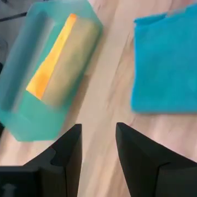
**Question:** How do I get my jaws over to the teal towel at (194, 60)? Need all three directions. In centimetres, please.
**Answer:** right: 12.2 cm / up: 2.9 cm / forward: 11.4 cm

